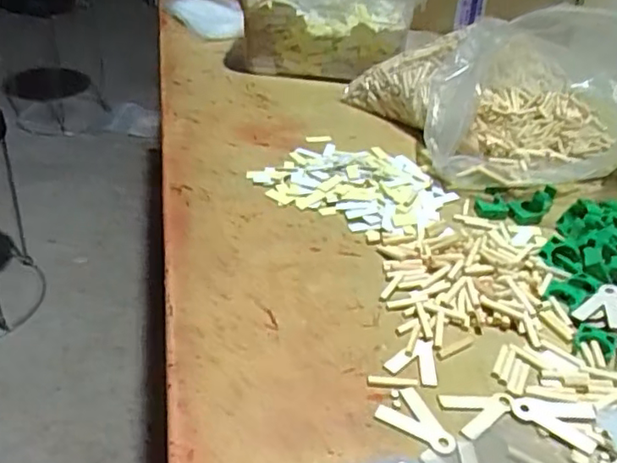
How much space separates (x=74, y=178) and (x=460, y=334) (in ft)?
5.281

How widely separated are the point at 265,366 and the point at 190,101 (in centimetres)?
40.4

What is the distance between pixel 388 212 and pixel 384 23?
333 millimetres

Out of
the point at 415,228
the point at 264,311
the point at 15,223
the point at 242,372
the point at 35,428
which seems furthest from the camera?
the point at 15,223

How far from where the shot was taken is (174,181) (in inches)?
21.41

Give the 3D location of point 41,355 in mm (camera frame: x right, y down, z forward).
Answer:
(-544, 254, 1226)

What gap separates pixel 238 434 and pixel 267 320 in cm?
9.3

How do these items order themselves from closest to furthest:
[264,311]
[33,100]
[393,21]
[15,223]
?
[264,311], [393,21], [15,223], [33,100]

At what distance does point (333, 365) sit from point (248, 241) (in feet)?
0.457

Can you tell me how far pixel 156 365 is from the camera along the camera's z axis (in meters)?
1.248

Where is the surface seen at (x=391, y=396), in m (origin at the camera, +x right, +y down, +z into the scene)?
(0.049, 0.098, 0.371)

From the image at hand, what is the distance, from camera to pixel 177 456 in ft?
1.052

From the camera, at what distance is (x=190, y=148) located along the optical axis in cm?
59.4

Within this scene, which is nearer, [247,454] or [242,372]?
[247,454]

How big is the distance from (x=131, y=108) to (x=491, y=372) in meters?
1.798

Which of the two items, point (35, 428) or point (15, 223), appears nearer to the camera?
point (35, 428)

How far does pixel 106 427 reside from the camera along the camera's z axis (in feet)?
3.915

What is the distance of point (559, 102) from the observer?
0.684 m

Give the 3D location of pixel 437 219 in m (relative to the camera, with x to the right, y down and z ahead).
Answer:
(0.109, -0.010, 0.530)

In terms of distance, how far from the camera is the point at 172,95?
0.694 meters

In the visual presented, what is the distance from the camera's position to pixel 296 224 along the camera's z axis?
20.17 inches

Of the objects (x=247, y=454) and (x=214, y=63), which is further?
(x=214, y=63)

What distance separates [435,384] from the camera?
38.2 centimetres
